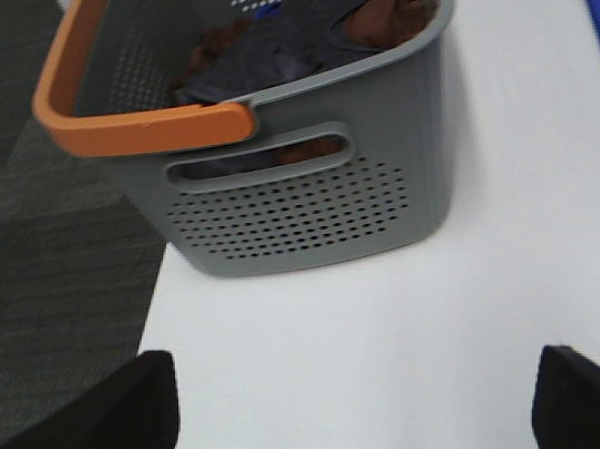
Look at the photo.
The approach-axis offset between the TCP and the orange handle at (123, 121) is 213 mm.
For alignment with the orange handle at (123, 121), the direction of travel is left.
